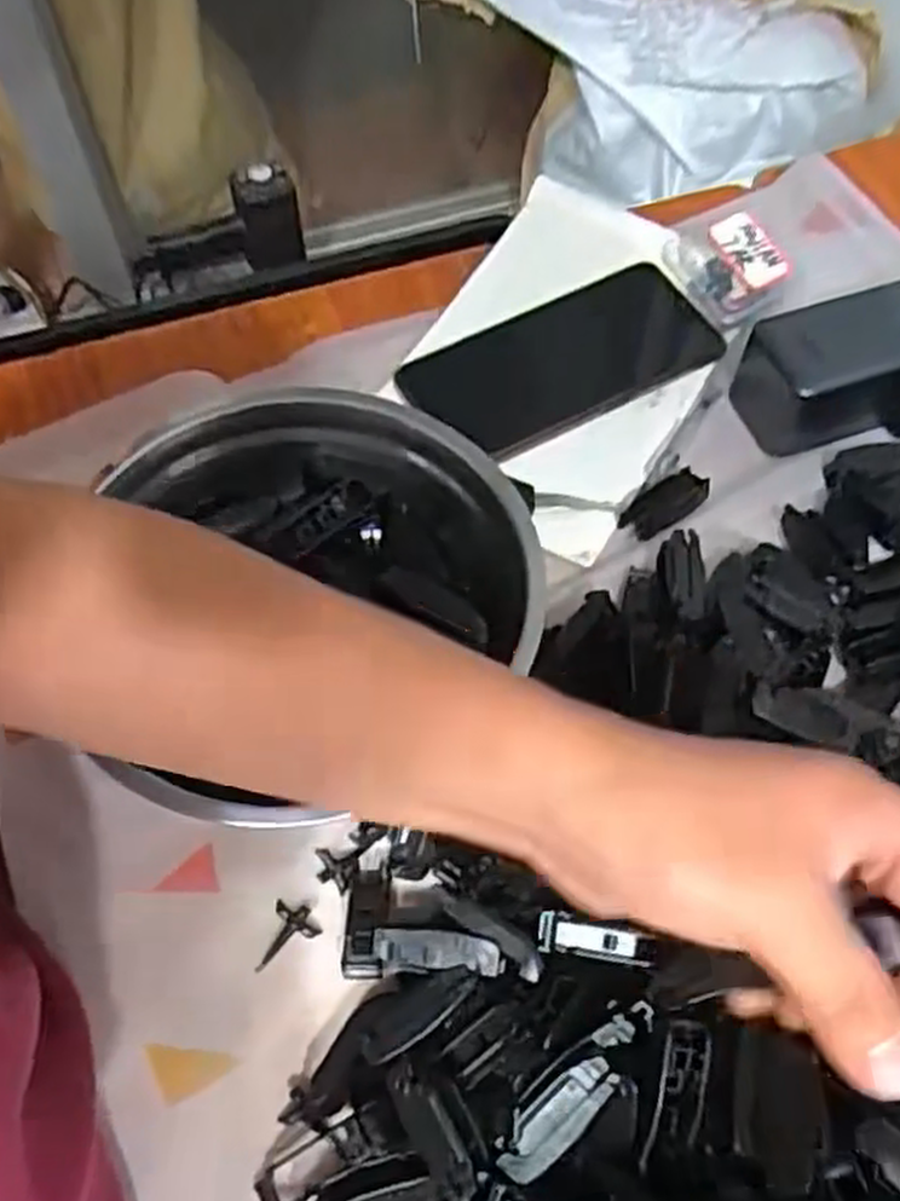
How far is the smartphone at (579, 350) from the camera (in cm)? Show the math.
Opposite edges: (430, 417), (687, 298)
True size parallel to the image plane ≈ 15.2 cm
Apparent size = √((687 − 430)² + (417 − 298)²) = 283 px
Focal length ≈ 940 px
Distance from the camera = focal length × true size / apparent size = 940 × 15.2 / 283 = 50.5 cm
